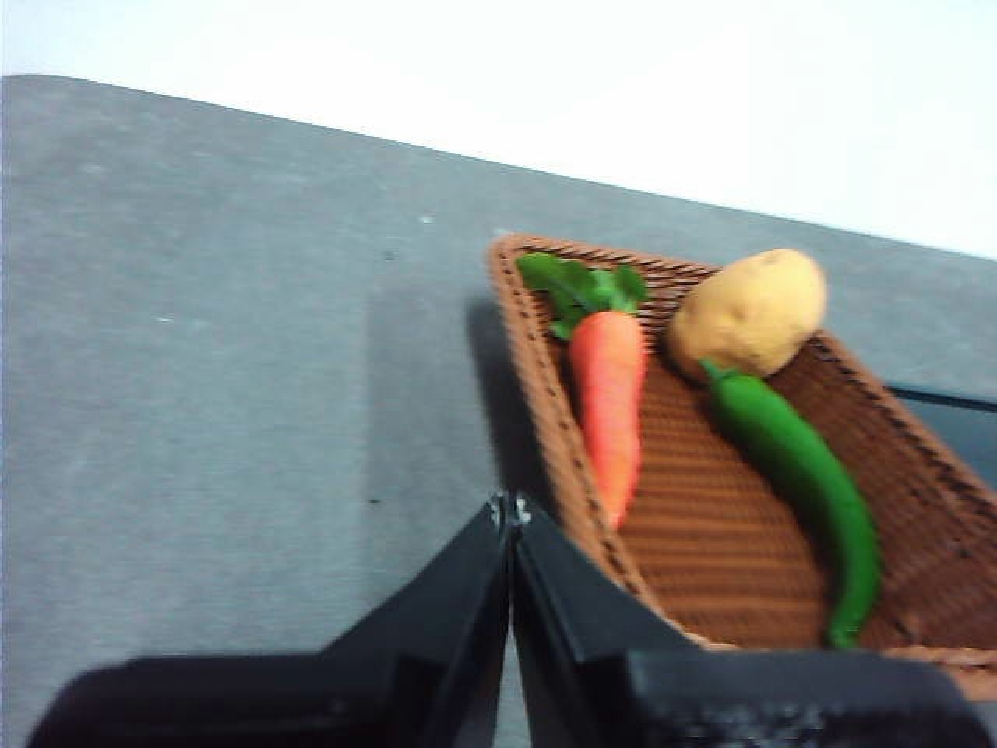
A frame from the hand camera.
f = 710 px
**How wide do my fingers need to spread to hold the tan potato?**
9cm

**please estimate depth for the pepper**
33cm

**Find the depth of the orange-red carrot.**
32cm

